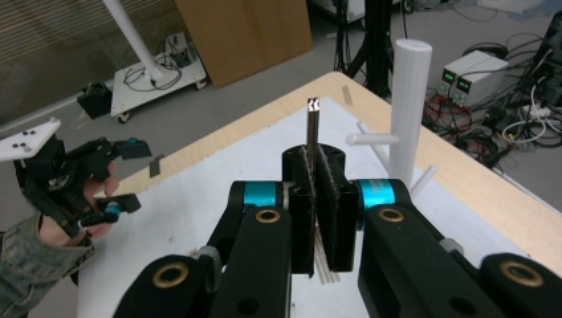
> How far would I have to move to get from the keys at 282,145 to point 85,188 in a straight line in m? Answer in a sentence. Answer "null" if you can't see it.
null
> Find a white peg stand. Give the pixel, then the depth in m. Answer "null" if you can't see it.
407,113, 0.19 m
